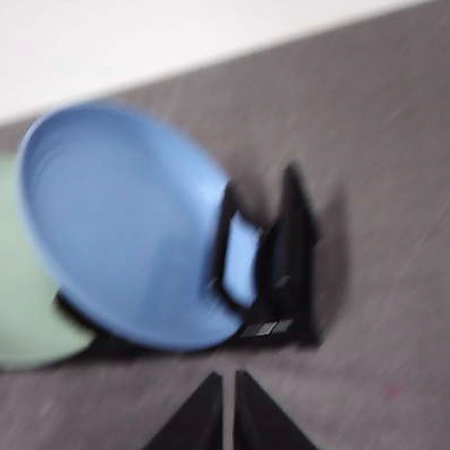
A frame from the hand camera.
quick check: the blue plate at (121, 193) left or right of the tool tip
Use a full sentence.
Relative to the end effector, the blue plate at (121, 193) falls on the left.
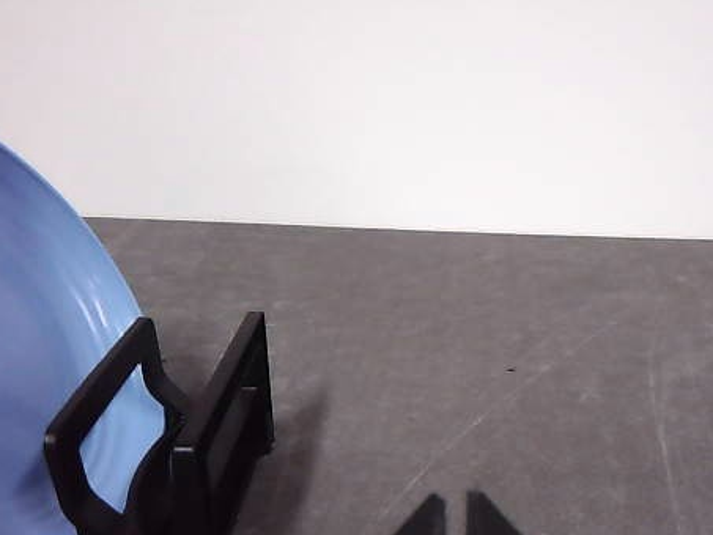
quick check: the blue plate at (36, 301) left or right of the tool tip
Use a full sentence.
Relative to the end effector, the blue plate at (36, 301) falls on the left.
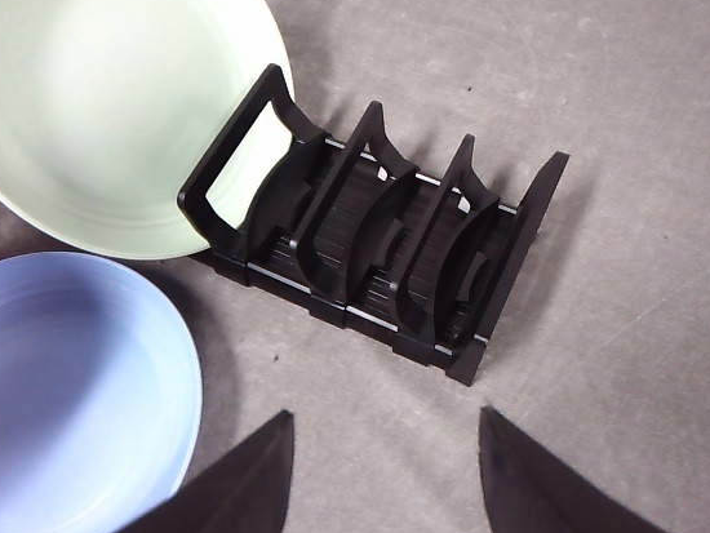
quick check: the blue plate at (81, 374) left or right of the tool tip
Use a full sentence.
Relative to the end effector, the blue plate at (81, 374) falls on the left.
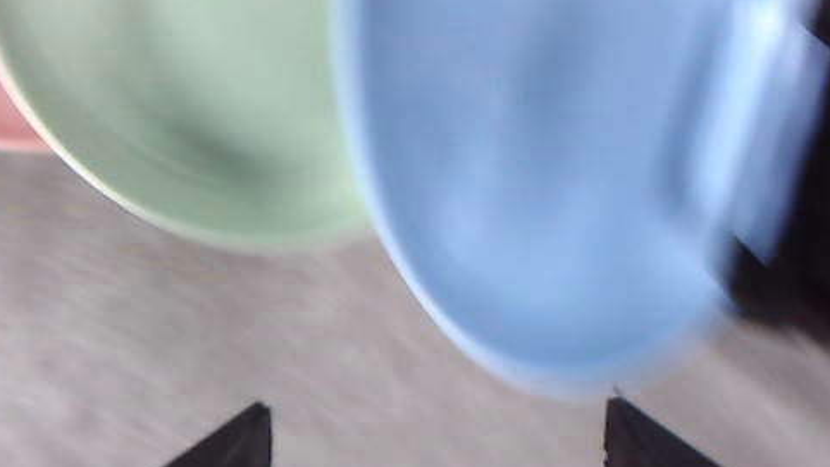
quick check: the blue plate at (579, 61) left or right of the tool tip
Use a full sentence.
Relative to the end effector, the blue plate at (579, 61) falls on the right.
